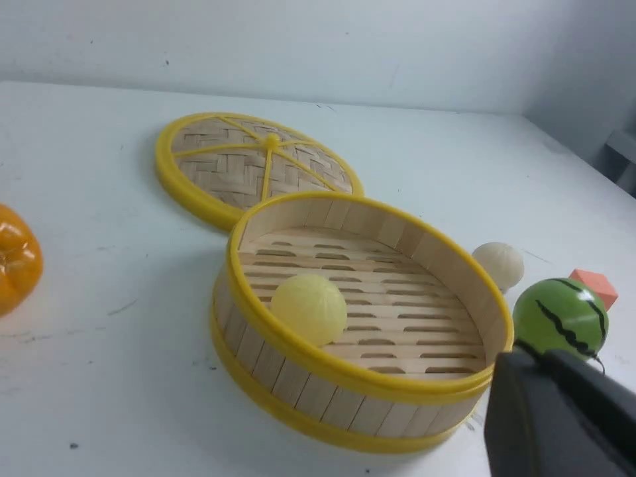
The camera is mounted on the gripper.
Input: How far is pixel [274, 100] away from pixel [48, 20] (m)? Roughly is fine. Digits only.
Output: 0.31
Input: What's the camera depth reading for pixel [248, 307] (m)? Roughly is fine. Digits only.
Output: 0.38
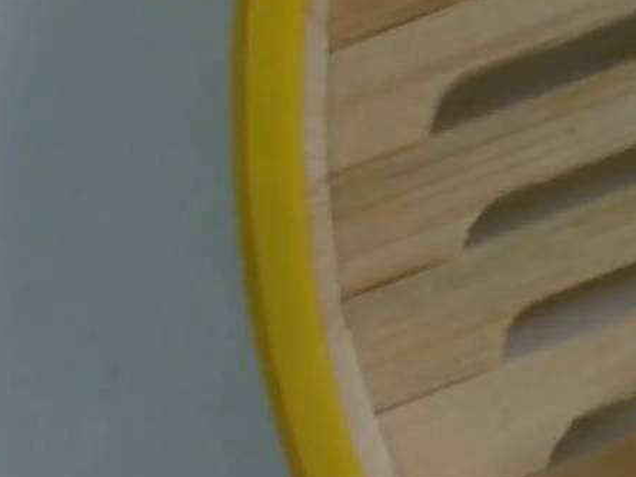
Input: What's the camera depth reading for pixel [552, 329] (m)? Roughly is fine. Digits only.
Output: 0.15
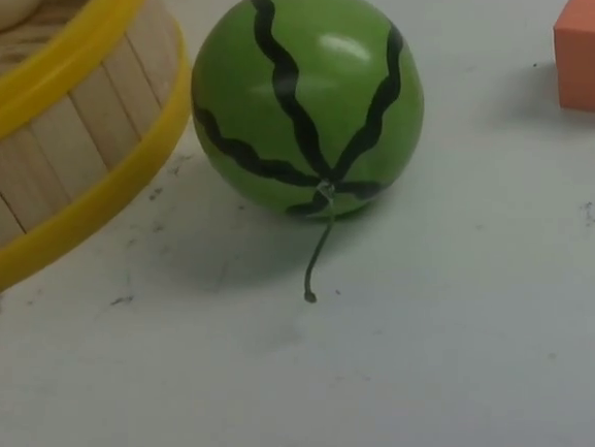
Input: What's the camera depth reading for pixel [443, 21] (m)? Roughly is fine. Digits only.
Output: 0.40
